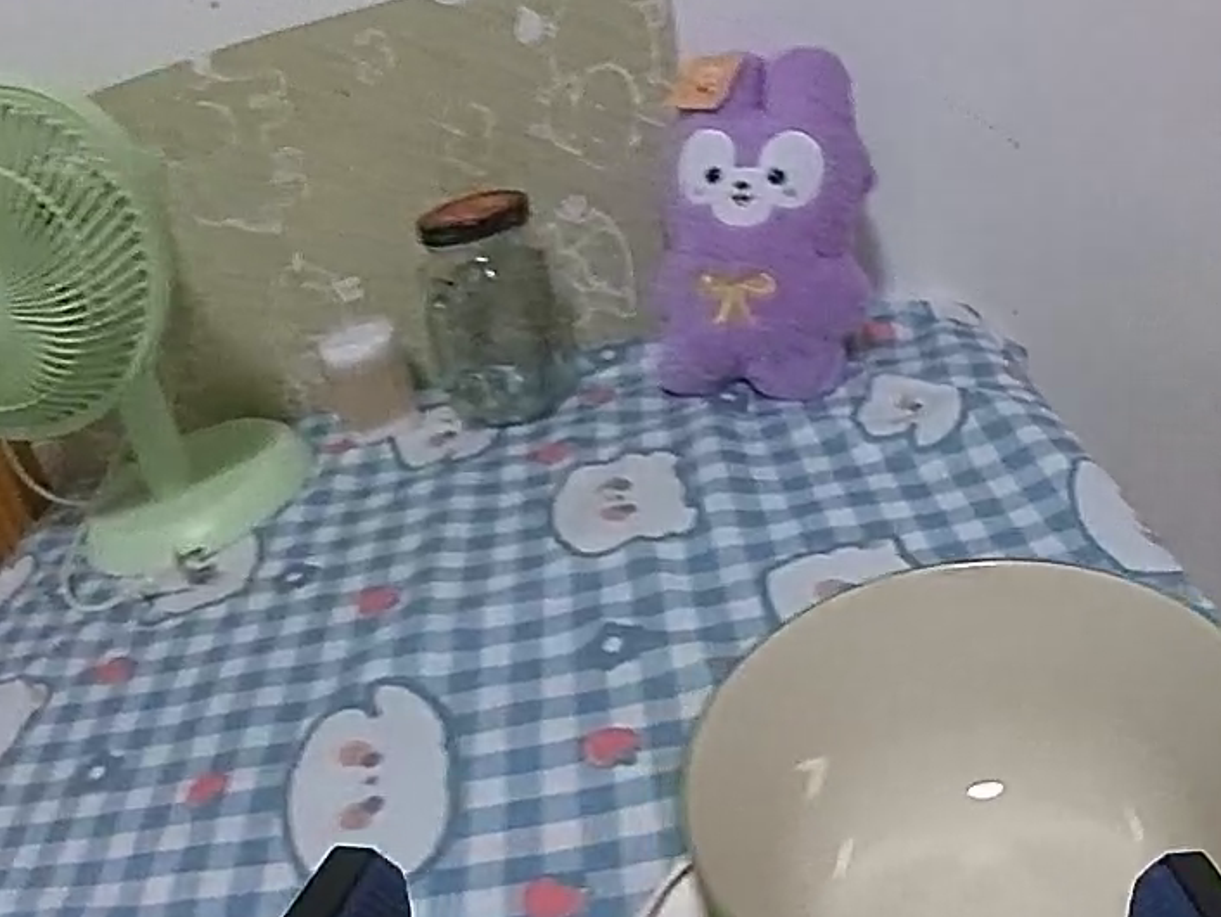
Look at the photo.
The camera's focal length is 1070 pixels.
- Someone meant to say 'the right one' of the small cup at (362, 378) and the purple plush toy at (756, 237), as the camera sees them, but said 'the left one' by mistake. Which did they intend, the small cup at (362, 378) or the purple plush toy at (756, 237)?
= the purple plush toy
- Which is horizontally closer to the left edge of the image, the small cup at (362, 378) or the purple plush toy at (756, 237)?
= the small cup
- Suppose the photo is turned upside down. Does the purple plush toy at (756, 237) end up nearer the bottom than the small cup at (362, 378)?
= yes
